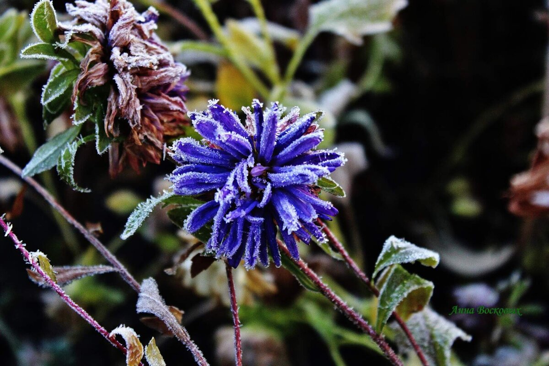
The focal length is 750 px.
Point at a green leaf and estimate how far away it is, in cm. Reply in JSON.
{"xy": [400, 294], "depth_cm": 26.5}
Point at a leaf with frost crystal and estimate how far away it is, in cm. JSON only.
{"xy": [72, 274], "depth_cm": 26.7}
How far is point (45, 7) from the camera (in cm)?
24.5
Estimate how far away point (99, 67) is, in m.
0.247
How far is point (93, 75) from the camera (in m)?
0.245
